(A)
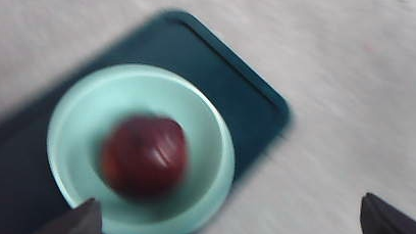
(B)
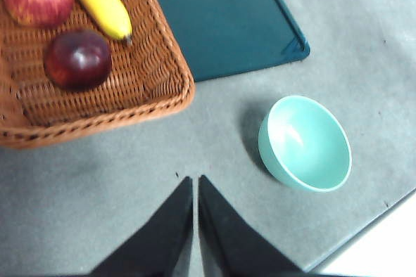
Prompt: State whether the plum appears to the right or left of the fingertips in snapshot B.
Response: left

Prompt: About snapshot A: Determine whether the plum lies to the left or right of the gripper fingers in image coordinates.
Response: left

